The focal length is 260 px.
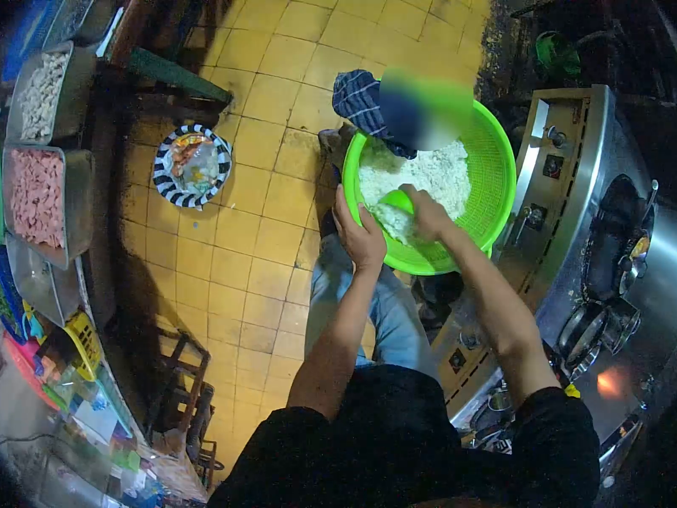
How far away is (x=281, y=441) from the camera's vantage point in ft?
0.937

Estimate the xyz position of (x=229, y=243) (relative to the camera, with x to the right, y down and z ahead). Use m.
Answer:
(-0.494, -0.047, 1.115)

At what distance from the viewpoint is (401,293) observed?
33.55 inches

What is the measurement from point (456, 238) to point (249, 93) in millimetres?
968

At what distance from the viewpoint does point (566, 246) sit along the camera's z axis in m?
0.475

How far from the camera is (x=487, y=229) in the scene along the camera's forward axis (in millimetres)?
503

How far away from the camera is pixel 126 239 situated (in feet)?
3.254

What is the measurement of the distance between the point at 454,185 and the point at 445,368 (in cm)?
69.6

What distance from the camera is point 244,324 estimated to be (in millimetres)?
1297

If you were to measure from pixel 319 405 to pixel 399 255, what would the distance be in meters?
0.331

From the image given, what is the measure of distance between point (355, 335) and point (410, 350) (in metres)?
0.271

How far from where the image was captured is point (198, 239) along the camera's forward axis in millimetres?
1098

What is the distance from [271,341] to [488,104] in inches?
64.64

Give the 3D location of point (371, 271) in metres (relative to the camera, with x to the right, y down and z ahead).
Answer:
(0.057, 0.030, 0.443)

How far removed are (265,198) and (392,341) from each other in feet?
2.514

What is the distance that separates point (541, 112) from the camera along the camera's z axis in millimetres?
570

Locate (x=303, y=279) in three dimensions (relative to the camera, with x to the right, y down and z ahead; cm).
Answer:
(-16.9, 12.4, 123.5)

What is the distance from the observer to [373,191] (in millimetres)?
582
